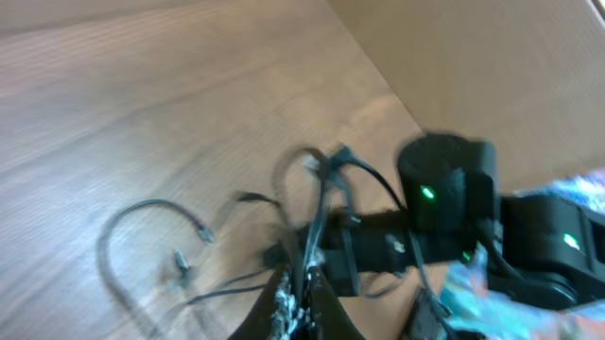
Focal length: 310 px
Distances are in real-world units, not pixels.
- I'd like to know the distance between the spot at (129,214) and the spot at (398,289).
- 20.2 inches
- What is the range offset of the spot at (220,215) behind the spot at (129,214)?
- 2.8 inches
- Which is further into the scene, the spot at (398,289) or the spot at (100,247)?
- the spot at (398,289)
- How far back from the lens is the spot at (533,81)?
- 27.3 inches
